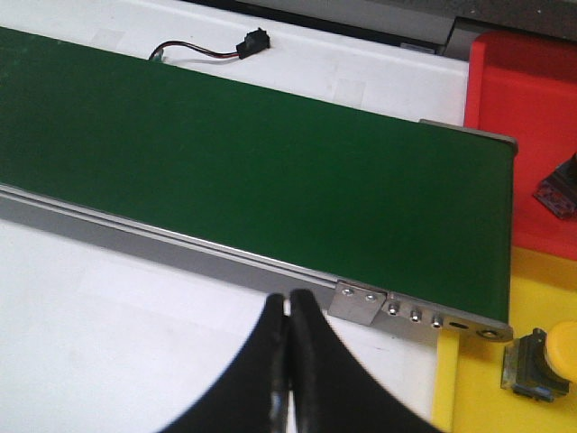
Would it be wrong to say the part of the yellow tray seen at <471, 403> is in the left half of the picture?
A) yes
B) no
A) yes
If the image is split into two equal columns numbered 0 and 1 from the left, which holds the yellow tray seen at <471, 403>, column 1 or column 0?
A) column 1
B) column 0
A) column 1
